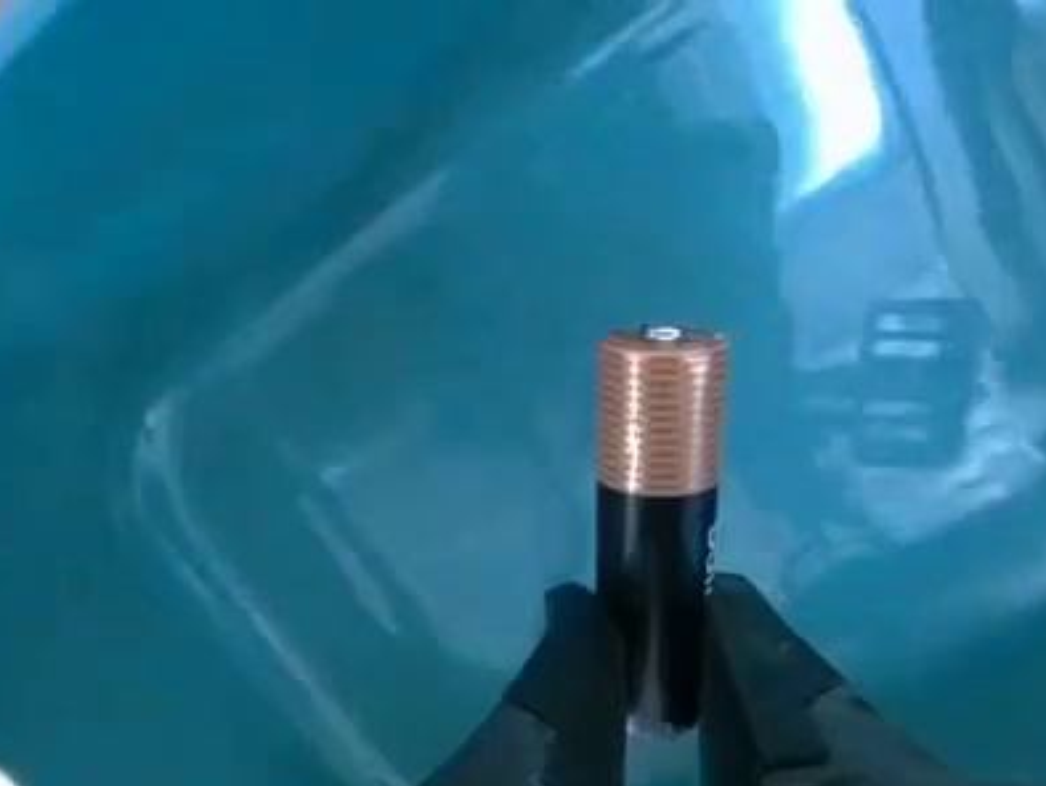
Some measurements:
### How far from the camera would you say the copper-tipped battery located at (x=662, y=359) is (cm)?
8.7 centimetres

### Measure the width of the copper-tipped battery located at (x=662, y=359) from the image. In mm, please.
12 millimetres

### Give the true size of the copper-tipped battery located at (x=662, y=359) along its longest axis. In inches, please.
1.6 inches

